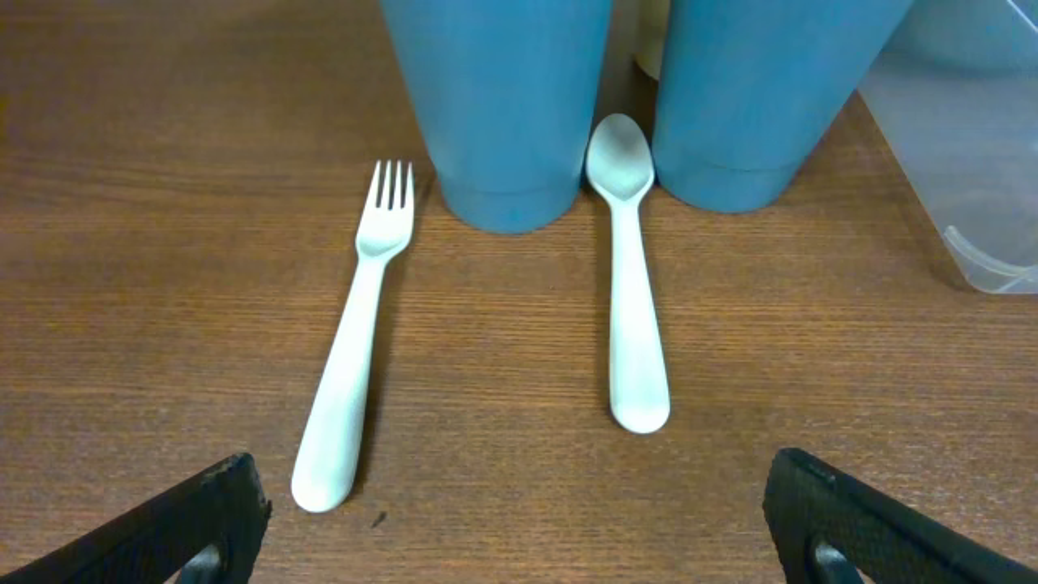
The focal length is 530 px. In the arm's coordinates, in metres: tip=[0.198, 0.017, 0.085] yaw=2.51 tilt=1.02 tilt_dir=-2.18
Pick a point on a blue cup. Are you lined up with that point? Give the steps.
Blue cup: at (498, 57)
Going straight down, the gripper lands at: (528, 547)
Gap right in the image ≈ -0.007 m
Gap up in the image ≈ 0.131 m
Image right, in the arm's axes = (cos(yaw), sin(yaw)) = (cos(2.51), sin(2.51)) = (-0.807, 0.590)
Image up, in the arm's axes = (-sin(yaw), cos(yaw)) = (-0.590, -0.807)
Move = gap right × image right + gap up × image up = -0.007 × (-0.807, 0.590) + 0.131 × (-0.590, -0.807) = (-0.072, -0.110) m
New position = tip + move = (0.198, 0.017) + (-0.072, -0.110) = (0.126, -0.093) m
Distance to move = √((-0.072)² + (-0.110)²) = 0.131 m
Lined up (within 0.02 m)? 0.131 ≥ 0.02, so no
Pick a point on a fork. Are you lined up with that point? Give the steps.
Fork: at (330, 448)
Going straight down, the gripper lands at: (528, 547)
Gap right in the image ≈ -0.072 m
Gap up in the image ≈ 0.030 m
Image right, in the arm's axes = (cos(yaw), sin(yaw)) = (cos(2.51), sin(2.51)) = (-0.807, 0.590)
Image up, in the arm's axes = (-sin(yaw), cos(yaw)) = (-0.590, -0.807)
Move = gap right × image right + gap up × image up = -0.072 × (-0.807, 0.590) + 0.030 × (-0.590, -0.807) = (0.040, -0.067) m
New position = tip + move = (0.198, 0.017) + (0.040, -0.067) = (0.238, -0.050) m
Distance to move = √(0.040² + (-0.067)²) = 0.078 m
Lined up (within 0.02 m)? 0.078 ≥ 0.02, so no
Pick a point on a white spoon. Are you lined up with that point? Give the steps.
White spoon: at (621, 176)
Going straight down, the gripper lands at: (528, 547)
Gap right in the image ≈ 0.046 m
Gap up in the image ≈ 0.162 m
Image right, in the arm's axes = (cos(yaw), sin(yaw)) = (cos(2.51), sin(2.51)) = (-0.807, 0.590)
Image up, in the arm's axes = (-sin(yaw), cos(yaw)) = (-0.590, -0.807)
Move = gap right × image right + gap up × image up = 0.046 × (-0.807, 0.590) + 0.162 × (-0.590, -0.807) = (-0.133, -0.104) m
New position = tip + move = (0.198, 0.017) + (-0.133, -0.104) = (0.065, -0.087) m
Distance to move = √((-0.133)² + (-0.104)²) = 0.169 m
Lined up (within 0.02 m)? 0.169 ≥ 0.02, so no
